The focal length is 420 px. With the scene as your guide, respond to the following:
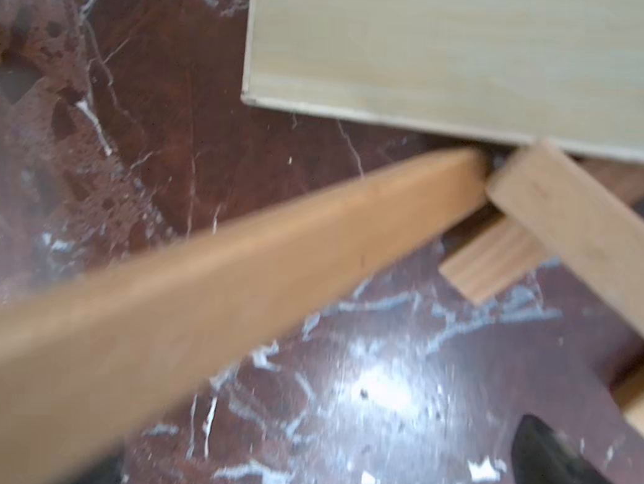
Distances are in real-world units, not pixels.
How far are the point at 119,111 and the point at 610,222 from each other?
188 millimetres

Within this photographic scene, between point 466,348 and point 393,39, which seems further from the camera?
point 466,348

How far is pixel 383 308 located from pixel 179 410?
4.63 inches

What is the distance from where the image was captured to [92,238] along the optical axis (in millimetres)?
204

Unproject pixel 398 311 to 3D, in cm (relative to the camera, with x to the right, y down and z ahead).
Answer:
(3.1, 2.6, 17.7)

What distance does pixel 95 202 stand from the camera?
7.78 inches

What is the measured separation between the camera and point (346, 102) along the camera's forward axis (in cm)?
14.2

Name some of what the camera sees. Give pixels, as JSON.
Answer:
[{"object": "wooden easel leg", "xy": [119, 346]}]

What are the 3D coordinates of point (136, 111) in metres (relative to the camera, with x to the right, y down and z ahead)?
(-0.083, -0.054, 0.180)

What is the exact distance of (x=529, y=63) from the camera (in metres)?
0.120

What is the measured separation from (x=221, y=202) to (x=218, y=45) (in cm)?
6.2

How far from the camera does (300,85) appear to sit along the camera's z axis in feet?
0.478

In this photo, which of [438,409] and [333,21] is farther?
[438,409]

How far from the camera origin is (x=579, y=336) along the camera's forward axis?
0.163 metres

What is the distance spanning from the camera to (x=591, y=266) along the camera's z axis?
0.370 feet

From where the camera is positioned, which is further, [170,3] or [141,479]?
[141,479]

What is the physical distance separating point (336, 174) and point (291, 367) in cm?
8.6

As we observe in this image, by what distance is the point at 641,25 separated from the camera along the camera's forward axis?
4.31 inches
